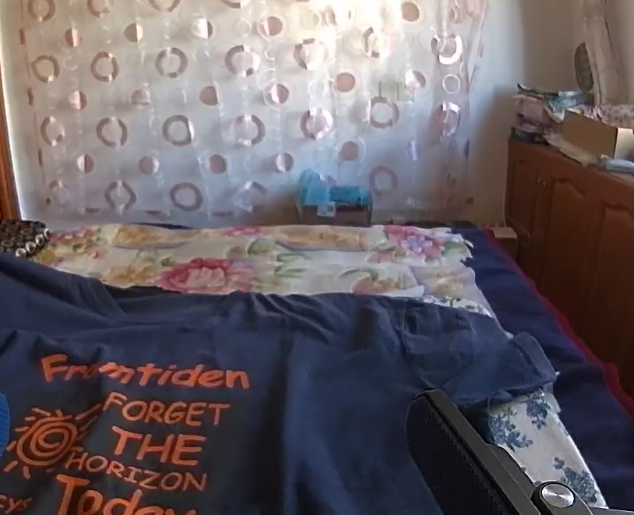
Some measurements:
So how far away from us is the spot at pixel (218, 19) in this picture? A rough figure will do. 191 cm
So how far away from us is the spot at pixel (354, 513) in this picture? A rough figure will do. 25 cm
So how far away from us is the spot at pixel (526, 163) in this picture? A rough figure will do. 204 cm
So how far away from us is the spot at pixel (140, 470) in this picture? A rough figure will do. 28 cm
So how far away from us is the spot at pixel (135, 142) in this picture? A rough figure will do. 208 cm
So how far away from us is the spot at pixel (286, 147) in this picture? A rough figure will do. 214 cm
